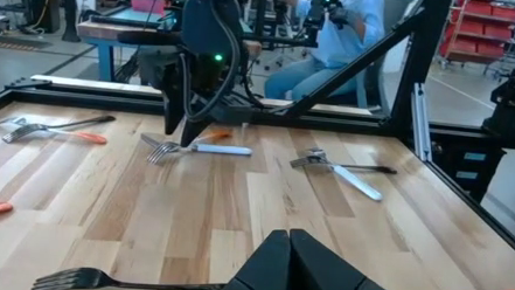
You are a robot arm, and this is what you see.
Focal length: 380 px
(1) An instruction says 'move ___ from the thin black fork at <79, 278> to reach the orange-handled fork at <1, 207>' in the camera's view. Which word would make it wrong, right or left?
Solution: right
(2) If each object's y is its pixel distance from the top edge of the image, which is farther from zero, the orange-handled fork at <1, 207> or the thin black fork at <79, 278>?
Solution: the thin black fork
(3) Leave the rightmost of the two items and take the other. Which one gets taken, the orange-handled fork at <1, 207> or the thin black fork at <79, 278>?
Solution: the orange-handled fork
